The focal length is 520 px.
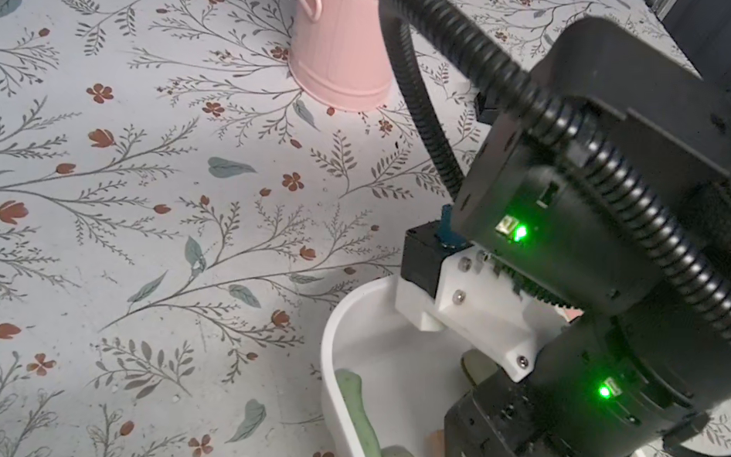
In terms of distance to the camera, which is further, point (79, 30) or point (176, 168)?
point (79, 30)

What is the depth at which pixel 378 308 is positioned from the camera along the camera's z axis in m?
0.31

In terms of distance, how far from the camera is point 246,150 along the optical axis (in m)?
0.42

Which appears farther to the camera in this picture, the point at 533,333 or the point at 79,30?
the point at 79,30

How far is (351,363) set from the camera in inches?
12.92

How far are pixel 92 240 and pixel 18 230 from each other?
0.04 meters

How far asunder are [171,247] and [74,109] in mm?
121

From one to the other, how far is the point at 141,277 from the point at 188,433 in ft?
0.32

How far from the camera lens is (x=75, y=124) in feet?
1.29

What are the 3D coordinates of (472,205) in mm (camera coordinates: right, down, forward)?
(32, -6, 155)

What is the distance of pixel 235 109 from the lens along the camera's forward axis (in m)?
0.44

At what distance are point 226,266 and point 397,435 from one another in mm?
152

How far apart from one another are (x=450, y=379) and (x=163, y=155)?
0.819 feet

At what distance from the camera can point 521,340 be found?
0.753 ft

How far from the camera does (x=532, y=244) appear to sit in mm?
149

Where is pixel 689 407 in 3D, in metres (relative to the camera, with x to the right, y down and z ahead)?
(0.114, 0.058, 0.164)

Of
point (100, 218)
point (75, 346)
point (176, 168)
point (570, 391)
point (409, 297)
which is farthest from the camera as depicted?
point (176, 168)

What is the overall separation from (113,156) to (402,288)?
227 mm

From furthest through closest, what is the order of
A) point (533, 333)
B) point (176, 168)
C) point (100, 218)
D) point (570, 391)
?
point (176, 168)
point (100, 218)
point (533, 333)
point (570, 391)

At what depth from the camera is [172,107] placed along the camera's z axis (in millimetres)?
424

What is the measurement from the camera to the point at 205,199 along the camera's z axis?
38.3 centimetres

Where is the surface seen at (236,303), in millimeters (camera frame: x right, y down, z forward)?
(-81, 47, 341)

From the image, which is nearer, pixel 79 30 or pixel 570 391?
pixel 570 391
